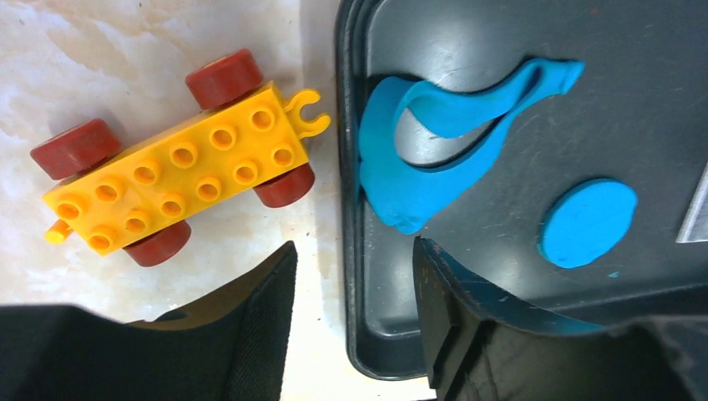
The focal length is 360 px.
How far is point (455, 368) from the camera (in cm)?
9.2
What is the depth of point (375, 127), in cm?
15.8
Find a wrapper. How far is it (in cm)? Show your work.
Location: (586, 222)
Edge pixels: (549, 261), (625, 185)
Apparent size = √((625 − 549)² + (261 − 185)²) = 107 px
True size ≈ 6.4 cm
Distance = focal length × true size / apparent size = 360 × 6.4 / 107 = 21.5 cm
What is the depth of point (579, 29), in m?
0.167
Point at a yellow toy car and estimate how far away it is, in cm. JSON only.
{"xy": [175, 175], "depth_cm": 13.6}
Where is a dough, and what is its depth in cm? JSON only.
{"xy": [435, 159], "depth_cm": 18.6}
